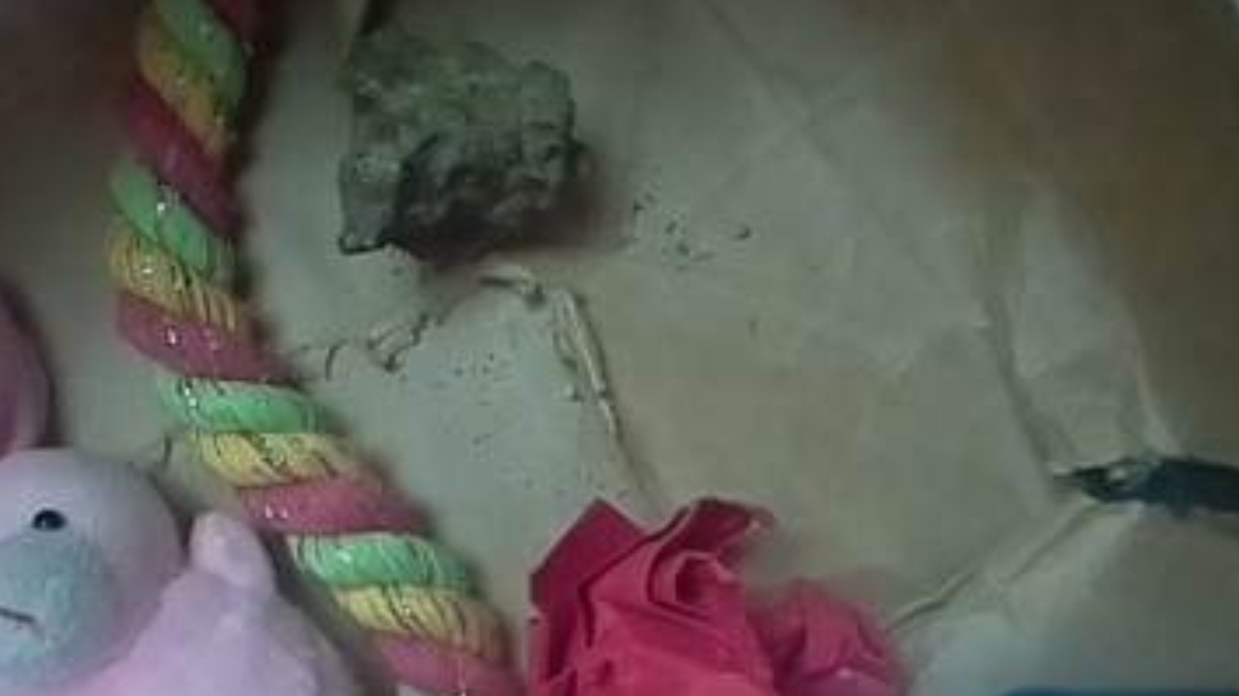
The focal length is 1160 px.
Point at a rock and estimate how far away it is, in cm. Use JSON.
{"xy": [453, 145], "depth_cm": 16.5}
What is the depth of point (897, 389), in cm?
19.0
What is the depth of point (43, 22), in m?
0.195
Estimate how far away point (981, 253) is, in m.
0.189
